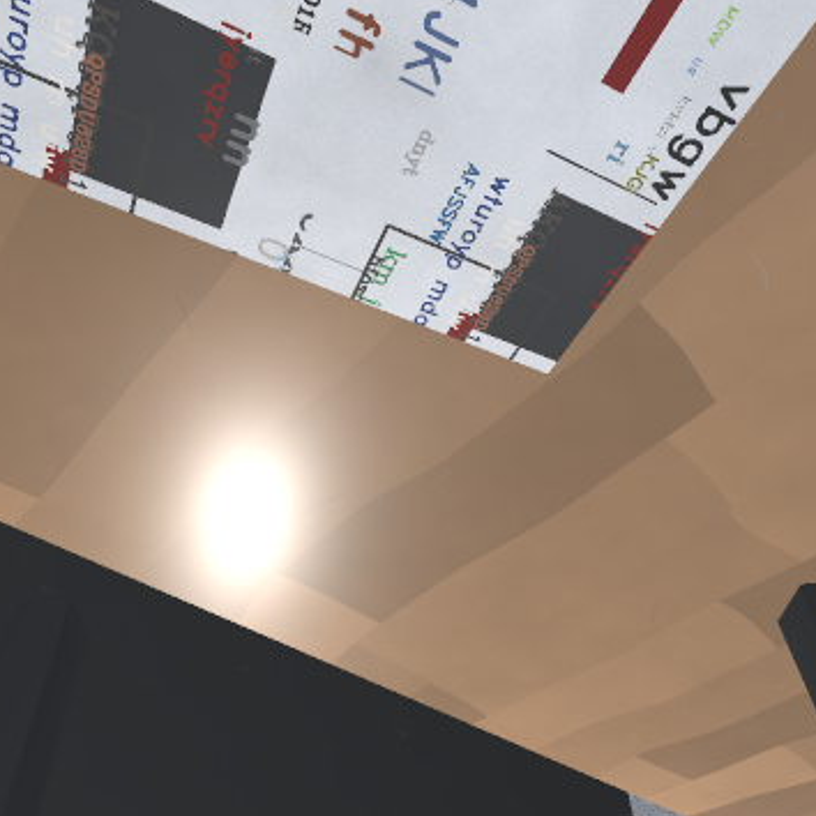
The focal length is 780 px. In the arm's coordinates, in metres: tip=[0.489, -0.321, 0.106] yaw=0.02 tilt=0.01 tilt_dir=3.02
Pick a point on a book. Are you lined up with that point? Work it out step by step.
Book: pixel (390, 102)
Where the gripper would land: (404, 176)
Offset right in the image ≈ -0.004 m
Offset up in the image ≈ 0.018 m
Image right, in the arm's axes = (cos(yaw), sin(yaw)) = (cos(0.02), sin(0.02)) = (1.000, 0.020)
Image up, in the arm's axes = (-sin(yaw), cos(yaw)) = (-0.020, 1.000)
Move = offset right * image right + offset up * image up = -0.004 * (1.000, 0.020) + 0.018 * (-0.020, 1.000) = (-0.004, 0.018) m
Goal = tip + move = (0.489, -0.321) + (-0.004, 0.018) = (0.485, -0.303) m
Distance to move = sqrt((-0.004)^2 + 0.018^2) = 0.018 m
Lined up (within 0.02 m)? 0.018 < 0.02, so yes
